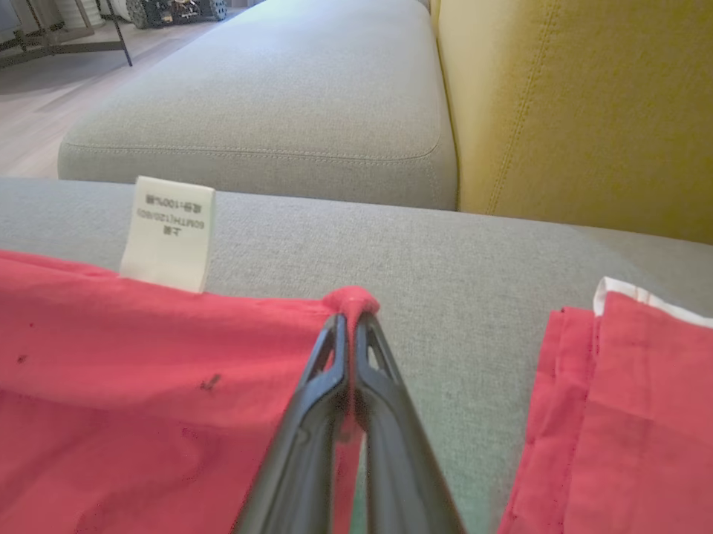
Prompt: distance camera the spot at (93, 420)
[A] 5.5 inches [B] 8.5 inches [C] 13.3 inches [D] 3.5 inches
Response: [A] 5.5 inches

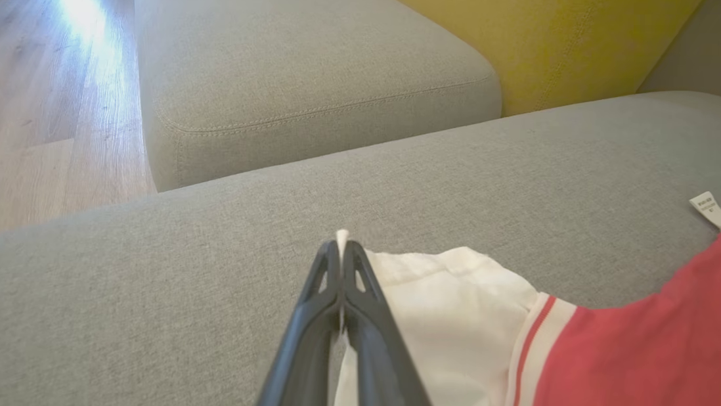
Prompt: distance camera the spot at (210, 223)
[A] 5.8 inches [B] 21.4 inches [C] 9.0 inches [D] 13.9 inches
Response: [C] 9.0 inches

